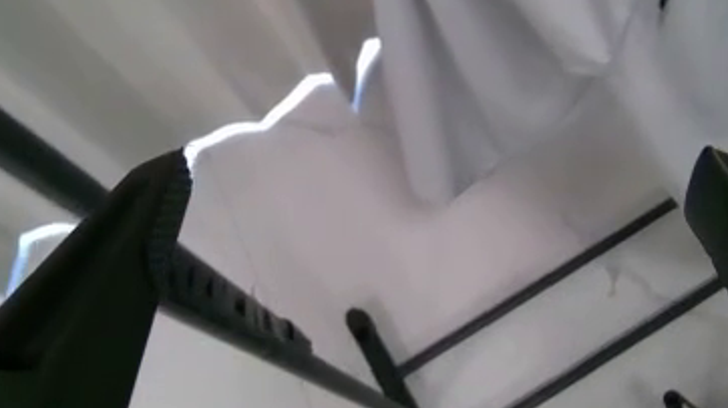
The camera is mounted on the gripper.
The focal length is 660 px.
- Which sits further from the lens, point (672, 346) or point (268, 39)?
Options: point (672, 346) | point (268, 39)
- point (268, 39)
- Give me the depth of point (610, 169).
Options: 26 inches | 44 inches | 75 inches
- 44 inches
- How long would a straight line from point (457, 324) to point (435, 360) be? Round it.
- 3 inches.
